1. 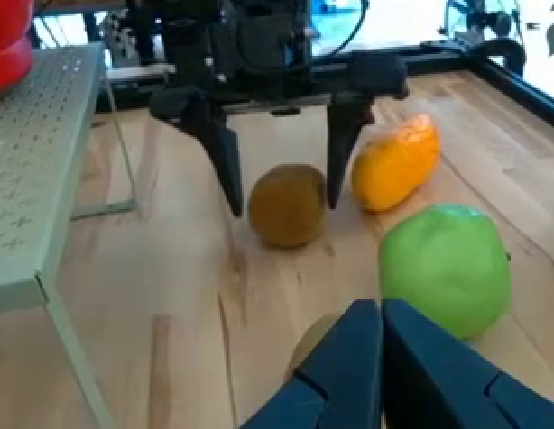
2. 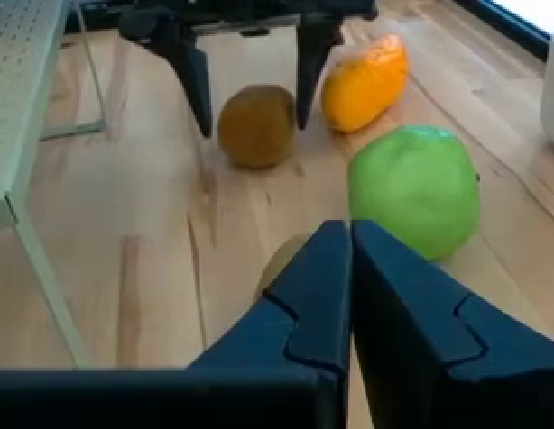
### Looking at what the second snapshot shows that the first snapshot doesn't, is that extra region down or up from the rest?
down

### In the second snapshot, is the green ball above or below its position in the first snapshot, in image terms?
above

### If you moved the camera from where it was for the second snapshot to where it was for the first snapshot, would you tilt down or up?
up

